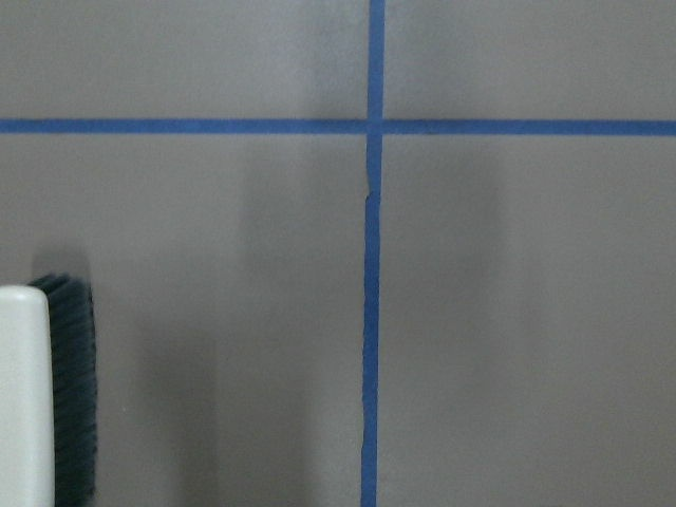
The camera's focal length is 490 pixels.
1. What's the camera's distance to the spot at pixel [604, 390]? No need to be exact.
12 in.
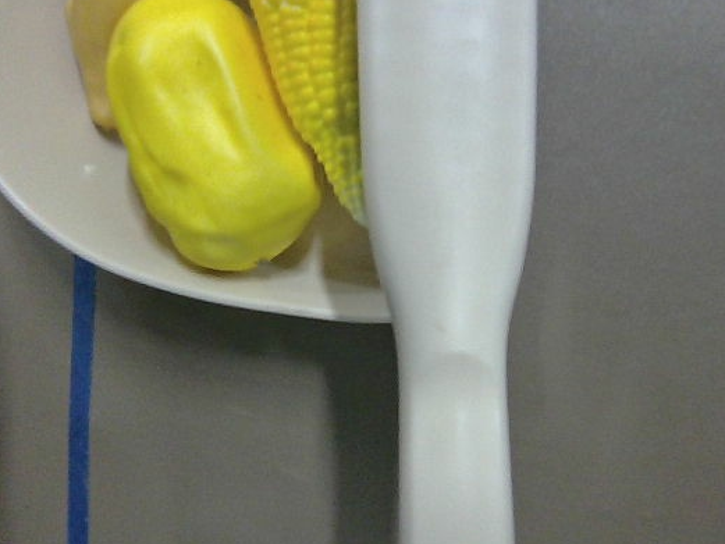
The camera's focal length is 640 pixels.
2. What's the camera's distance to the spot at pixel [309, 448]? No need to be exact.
10 in.
